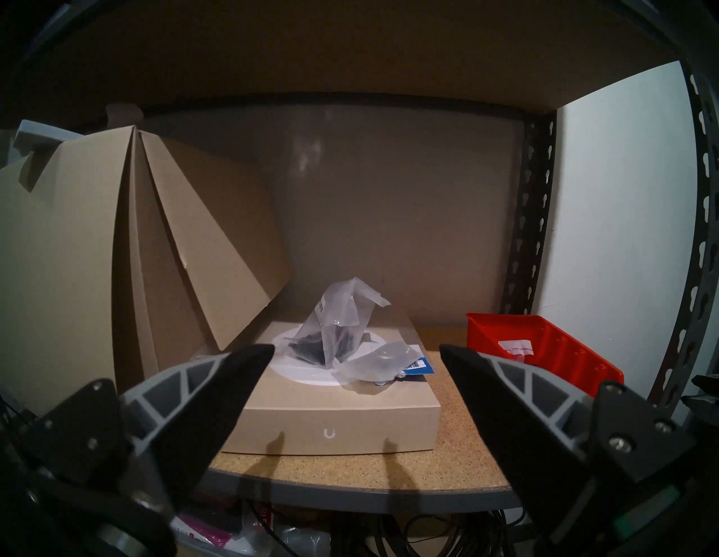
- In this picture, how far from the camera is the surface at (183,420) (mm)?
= 63
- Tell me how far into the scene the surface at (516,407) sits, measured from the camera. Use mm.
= 68
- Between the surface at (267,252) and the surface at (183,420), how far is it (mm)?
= 311
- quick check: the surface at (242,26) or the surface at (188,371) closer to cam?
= surface at (188,371)
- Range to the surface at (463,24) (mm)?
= 196
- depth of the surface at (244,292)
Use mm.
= 266
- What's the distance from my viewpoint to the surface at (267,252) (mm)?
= 358
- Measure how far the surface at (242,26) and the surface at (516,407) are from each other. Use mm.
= 331
